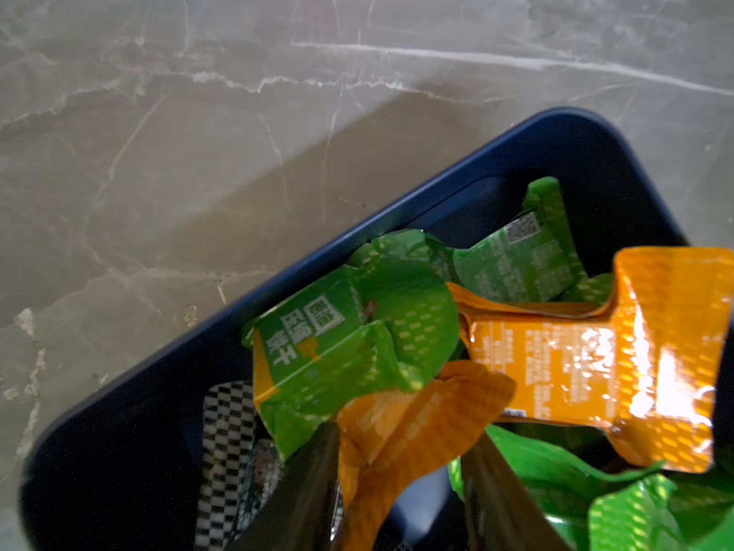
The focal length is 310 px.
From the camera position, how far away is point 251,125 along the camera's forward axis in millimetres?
148

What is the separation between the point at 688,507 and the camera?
8.8 cm

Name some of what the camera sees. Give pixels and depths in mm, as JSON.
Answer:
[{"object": "orange packet", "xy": [429, 405], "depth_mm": 89}]

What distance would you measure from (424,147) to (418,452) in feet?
0.392

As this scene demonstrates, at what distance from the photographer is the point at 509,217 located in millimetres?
136

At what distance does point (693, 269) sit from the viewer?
0.076m

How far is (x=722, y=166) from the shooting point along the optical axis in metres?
0.135

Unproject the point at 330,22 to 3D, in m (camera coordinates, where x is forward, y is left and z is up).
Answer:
(0.149, 0.017, 0.115)

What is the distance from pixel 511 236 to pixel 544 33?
0.107m

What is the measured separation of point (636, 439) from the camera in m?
0.088

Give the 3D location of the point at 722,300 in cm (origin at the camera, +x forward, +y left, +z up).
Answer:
(7.5, -9.7, -0.6)

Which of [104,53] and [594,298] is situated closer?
[594,298]

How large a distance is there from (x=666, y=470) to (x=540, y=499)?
0.041 meters

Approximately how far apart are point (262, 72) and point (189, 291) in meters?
0.102

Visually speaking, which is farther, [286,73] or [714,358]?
[286,73]

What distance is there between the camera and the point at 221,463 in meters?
0.120

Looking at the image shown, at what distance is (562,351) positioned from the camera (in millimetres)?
90

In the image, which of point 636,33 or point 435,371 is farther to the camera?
point 636,33
